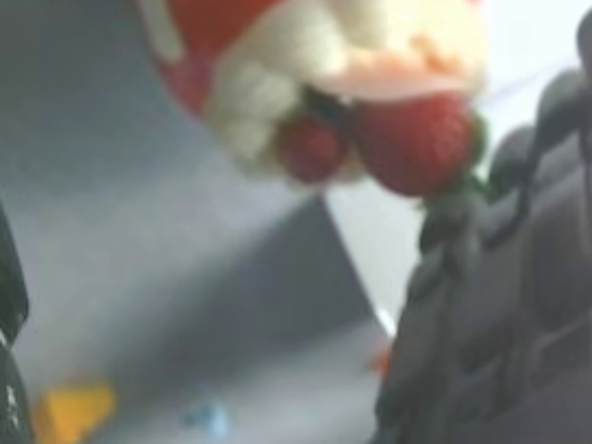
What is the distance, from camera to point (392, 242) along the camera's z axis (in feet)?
0.800

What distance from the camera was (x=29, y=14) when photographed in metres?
0.160

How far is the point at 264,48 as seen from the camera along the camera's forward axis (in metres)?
0.123

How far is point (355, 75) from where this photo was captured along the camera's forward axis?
0.123m

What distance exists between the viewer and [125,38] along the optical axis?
17.3cm

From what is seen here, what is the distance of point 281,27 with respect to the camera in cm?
12.1
